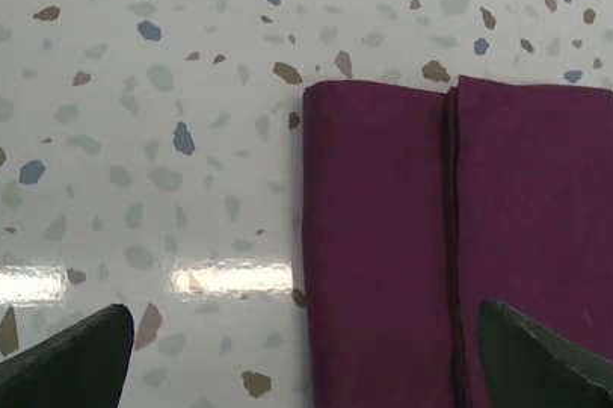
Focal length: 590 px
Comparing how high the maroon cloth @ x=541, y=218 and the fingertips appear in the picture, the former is higher.
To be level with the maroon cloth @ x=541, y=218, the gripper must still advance 7.5 inches.
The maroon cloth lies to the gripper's right.
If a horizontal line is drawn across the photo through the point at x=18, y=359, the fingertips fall above it.
